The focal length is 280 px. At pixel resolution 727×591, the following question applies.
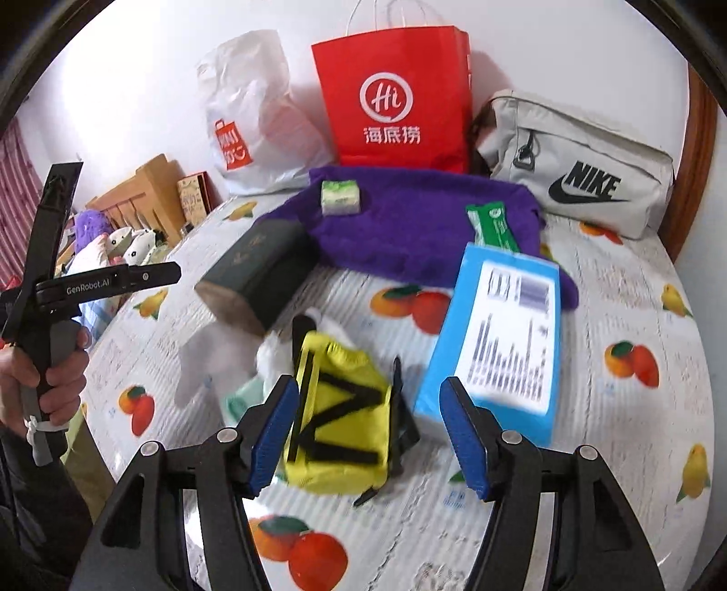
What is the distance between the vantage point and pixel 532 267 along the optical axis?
20.5 cm

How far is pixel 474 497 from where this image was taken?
0.507 ft

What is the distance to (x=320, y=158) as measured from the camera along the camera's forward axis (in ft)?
1.520

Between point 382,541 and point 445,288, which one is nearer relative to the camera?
point 382,541

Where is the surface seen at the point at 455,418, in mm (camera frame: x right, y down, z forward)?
(32, 40, 95)

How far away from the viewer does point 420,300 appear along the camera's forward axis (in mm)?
277

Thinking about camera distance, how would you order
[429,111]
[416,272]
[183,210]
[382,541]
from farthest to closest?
[183,210] → [429,111] → [416,272] → [382,541]

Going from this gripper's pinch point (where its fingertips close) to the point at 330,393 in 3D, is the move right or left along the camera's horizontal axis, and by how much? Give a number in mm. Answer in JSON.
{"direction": "left", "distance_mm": 27}

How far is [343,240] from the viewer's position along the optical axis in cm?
29.9

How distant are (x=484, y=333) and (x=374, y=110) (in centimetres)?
38.3

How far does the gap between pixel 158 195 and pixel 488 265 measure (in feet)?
3.410

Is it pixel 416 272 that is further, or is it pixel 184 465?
pixel 416 272

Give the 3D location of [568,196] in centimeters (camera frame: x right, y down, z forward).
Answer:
(29.3, -16.6, 31.1)

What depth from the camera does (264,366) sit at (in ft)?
0.560

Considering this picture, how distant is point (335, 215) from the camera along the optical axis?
39.3 cm

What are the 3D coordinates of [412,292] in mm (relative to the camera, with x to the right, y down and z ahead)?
(44, -18, 285)

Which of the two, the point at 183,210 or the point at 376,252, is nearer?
the point at 376,252

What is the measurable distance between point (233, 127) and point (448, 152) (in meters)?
0.361

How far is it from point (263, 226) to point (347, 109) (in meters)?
0.259

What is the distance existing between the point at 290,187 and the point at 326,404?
436 millimetres

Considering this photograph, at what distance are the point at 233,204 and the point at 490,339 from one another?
1.832 ft

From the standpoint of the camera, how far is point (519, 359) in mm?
159

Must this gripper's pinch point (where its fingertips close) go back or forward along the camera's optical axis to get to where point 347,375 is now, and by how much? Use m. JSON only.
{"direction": "forward", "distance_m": 0.061}

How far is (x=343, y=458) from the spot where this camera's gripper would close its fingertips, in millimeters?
65

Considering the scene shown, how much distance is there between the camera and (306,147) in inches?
17.17

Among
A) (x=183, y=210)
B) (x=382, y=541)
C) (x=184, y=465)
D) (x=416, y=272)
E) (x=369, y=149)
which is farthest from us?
(x=183, y=210)

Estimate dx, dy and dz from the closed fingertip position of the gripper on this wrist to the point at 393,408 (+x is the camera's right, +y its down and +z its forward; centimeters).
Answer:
(1.6, 3.3, 5.8)
